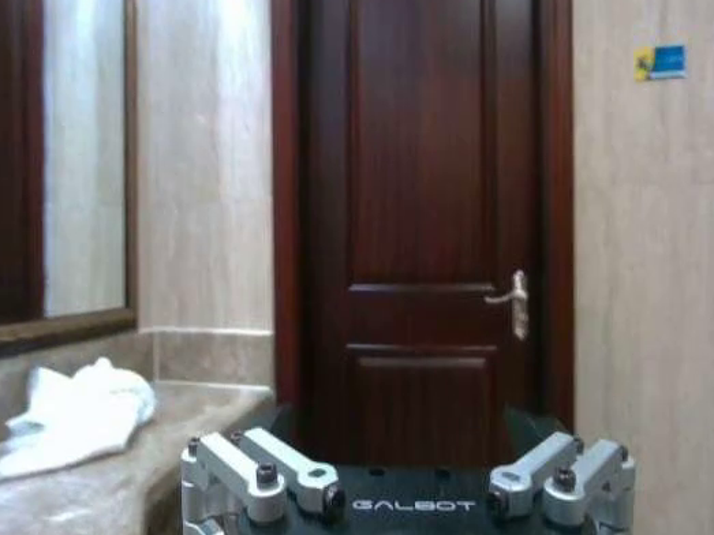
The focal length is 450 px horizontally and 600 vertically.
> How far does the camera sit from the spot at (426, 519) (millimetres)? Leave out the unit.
130
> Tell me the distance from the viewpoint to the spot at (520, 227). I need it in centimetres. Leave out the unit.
129.6
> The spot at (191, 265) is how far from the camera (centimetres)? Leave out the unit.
137.2
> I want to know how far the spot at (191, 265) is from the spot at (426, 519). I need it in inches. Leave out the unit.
53.0
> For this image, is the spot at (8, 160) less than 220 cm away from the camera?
Yes
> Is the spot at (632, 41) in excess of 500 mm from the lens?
Yes
